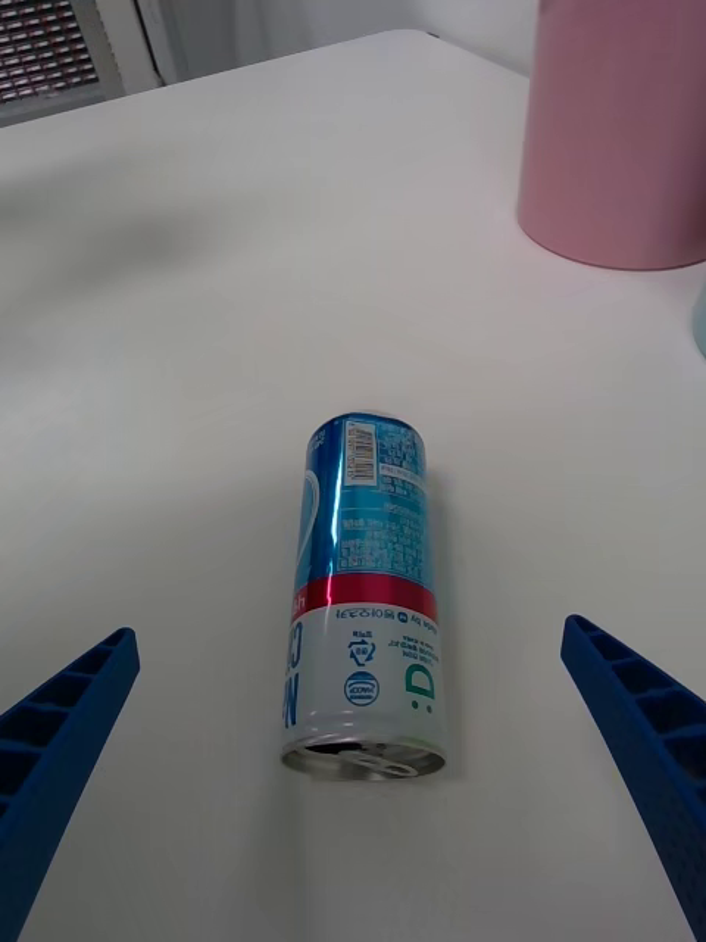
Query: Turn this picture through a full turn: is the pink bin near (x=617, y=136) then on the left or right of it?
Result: right
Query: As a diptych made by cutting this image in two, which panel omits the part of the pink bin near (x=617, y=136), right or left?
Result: left
